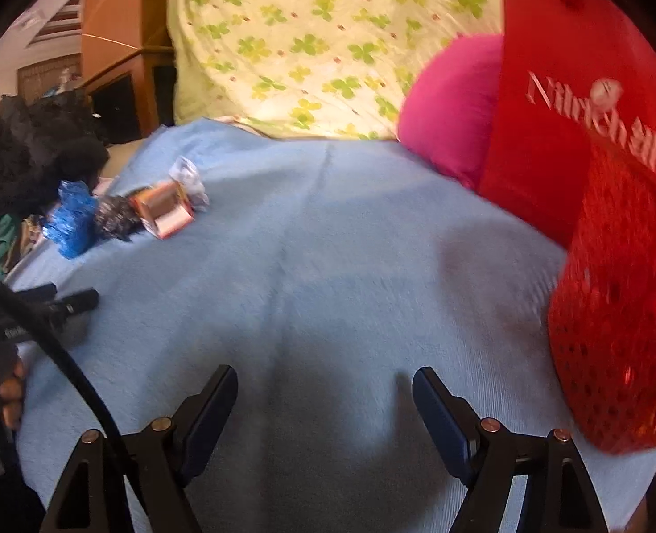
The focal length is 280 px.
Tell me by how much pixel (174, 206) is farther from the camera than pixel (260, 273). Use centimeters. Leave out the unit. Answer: 7.3
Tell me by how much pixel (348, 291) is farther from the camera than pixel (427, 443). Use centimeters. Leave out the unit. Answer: 7.5
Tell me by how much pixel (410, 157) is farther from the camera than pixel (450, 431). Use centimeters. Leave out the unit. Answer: 41.0
